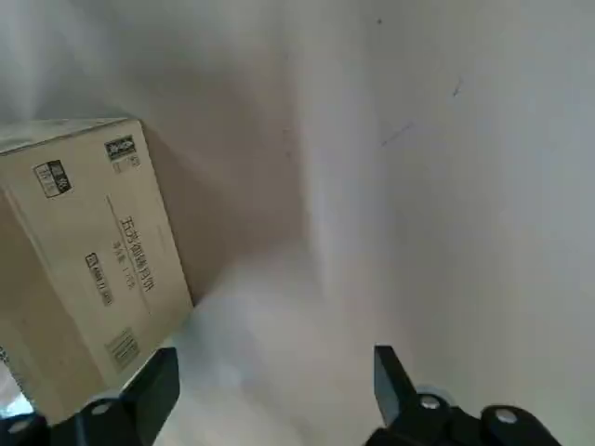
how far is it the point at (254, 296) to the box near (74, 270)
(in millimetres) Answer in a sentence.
The vector from the point at (254, 296) to the box near (74, 270) has a length of 256 mm.
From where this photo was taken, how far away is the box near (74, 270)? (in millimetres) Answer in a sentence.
From the viewpoint of this photo, the box near (74, 270) is 432 mm away.
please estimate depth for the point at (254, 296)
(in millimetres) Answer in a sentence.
The distance between the lens and the point at (254, 296) is 580 mm.
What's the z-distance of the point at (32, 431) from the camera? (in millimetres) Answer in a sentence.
The z-distance from the camera to the point at (32, 431) is 95 mm.
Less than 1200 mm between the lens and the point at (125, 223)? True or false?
True
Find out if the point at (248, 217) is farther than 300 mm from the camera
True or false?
True
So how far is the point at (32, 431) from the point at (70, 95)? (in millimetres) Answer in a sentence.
Measured in 3D, the distance from the point at (32, 431) to the point at (70, 95) is 567 mm.
